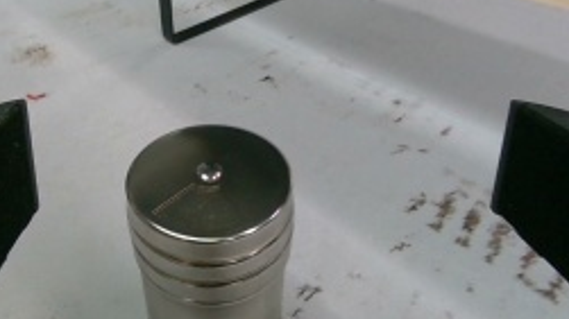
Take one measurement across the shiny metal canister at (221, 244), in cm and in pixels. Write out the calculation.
Real span ≈ 3.7 cm
Edges: (134, 244), (289, 244)
Span in the image = 289 - 134 = 155 px
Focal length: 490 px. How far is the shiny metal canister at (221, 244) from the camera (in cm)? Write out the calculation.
Distance from the camera = focal length · real span / span in the image = 490 · 3.7 / 155 = 11.7 cm
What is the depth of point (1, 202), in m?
0.08
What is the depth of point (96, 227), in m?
0.21
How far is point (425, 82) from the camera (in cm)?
29.5
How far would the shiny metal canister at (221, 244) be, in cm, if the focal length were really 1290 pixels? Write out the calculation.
Distance from the camera = focal length · real span / span in the image = 1290 · 3.7 / 155 = 30.8 cm
